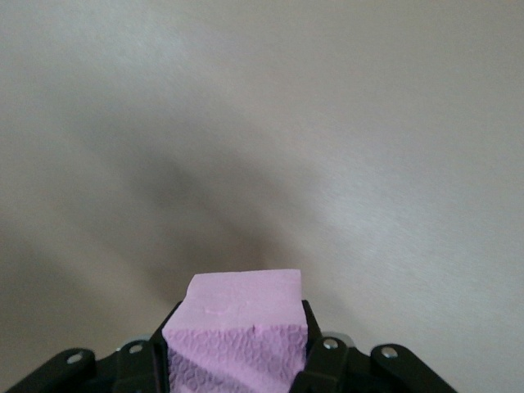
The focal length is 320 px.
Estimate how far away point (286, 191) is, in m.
0.23
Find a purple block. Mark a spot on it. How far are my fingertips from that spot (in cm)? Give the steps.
Where the fingertips would meet: pixel (243, 313), depth ≈ 16.4 cm
Purple block: pixel (235, 336), depth ≈ 12.1 cm
Ahead = object depth − fingertip depth = 12.1 − 16.4 = -4.3 cm
Right of the fingertips ≈ 0.0 cm
Down from the fingertips ≈ -0.7 cm
Total distance = √(ahead² + right² + down²) = √((-4.3)² + 0.0² + (-0.7)²) = 4.4 cm
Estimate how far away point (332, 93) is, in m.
0.23
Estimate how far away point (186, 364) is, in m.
0.12
